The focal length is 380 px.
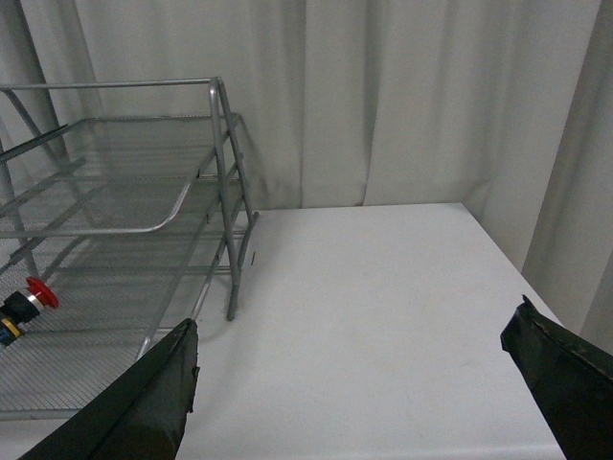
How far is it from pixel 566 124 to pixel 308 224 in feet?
1.55

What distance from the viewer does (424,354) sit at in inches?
16.82

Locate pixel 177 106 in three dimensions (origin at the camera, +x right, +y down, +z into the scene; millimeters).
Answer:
(-218, -216, 641)

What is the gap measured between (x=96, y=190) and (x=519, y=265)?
2.315 feet

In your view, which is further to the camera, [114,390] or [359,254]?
[359,254]

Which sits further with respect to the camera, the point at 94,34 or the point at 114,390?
the point at 94,34

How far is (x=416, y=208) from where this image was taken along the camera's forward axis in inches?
28.81

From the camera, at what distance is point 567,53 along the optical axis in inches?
21.07

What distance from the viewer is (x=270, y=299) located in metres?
0.52

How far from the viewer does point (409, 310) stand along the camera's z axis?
0.49 metres

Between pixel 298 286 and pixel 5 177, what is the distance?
0.41 metres

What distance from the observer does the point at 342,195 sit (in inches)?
28.61

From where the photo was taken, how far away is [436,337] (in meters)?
0.45

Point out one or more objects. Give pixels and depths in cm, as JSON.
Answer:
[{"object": "button", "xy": [28, 302], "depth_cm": 34.6}, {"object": "rack", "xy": [222, 192], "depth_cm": 48.4}]

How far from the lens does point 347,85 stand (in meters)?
0.61

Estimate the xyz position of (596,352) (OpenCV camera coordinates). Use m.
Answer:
(0.059, 0.024, 0.077)

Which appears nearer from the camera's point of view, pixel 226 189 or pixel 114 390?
pixel 114 390
